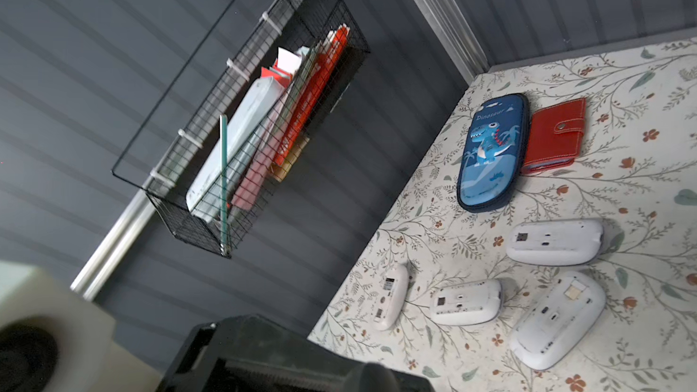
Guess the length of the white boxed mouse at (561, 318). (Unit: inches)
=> 4 inches.
